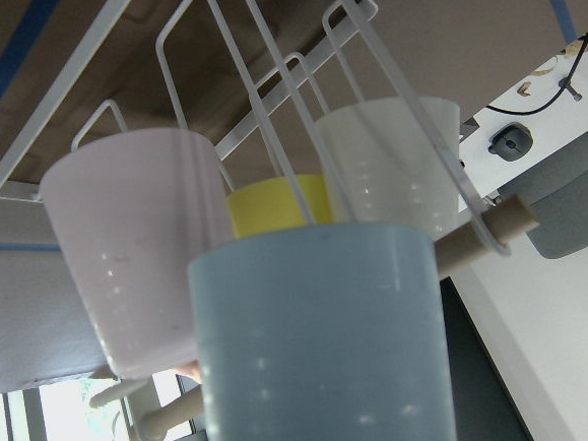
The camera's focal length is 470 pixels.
how wide would u say the white cup @ x=136, y=205 is

About 63 millimeters across.

Need depth of the blue cup @ x=321, y=335 from the camera.

Estimated at 98 millimeters.

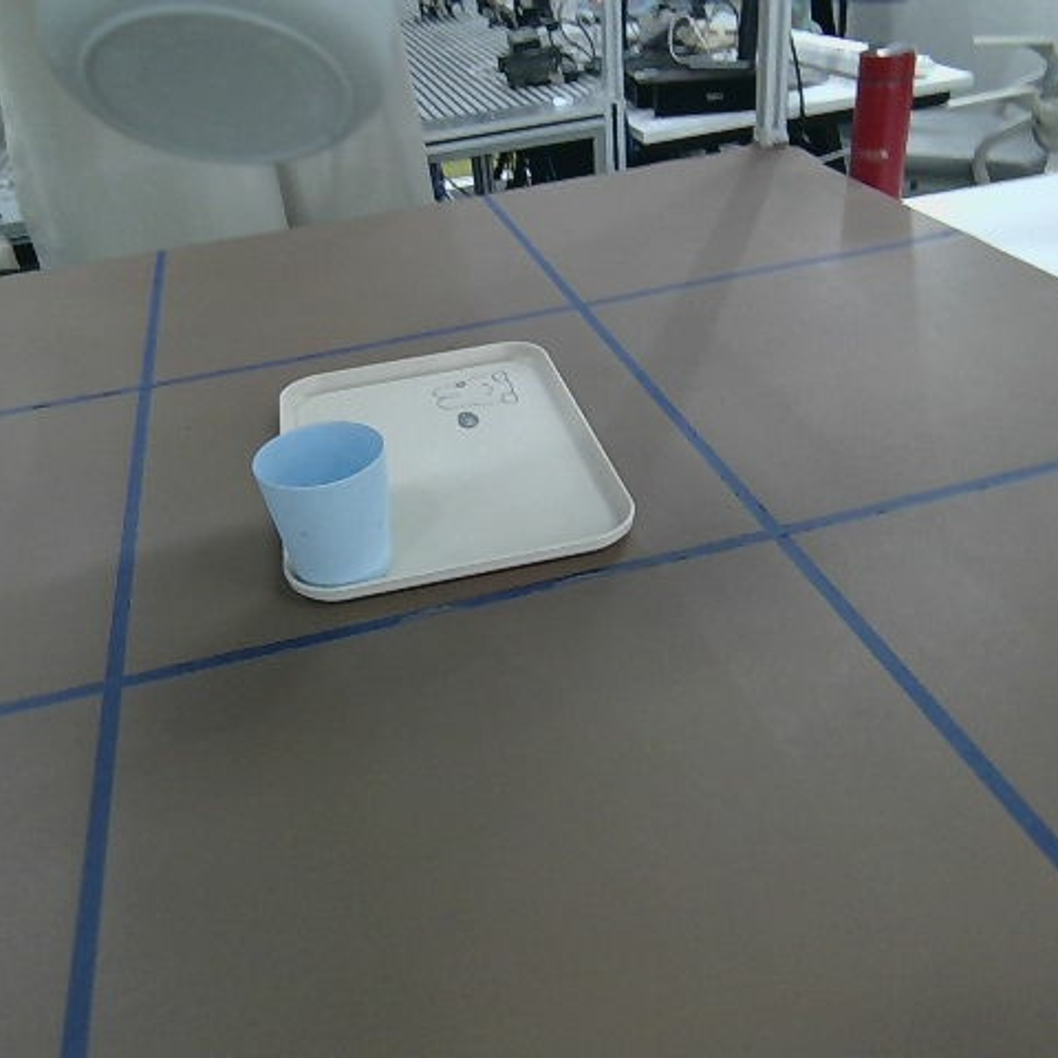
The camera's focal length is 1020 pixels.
how wide would u say the blue cup @ x=349, y=541 is

About 67 millimeters across.

Need depth of the blue cup @ x=349, y=541 from the camera.

Estimated at 591 millimeters.

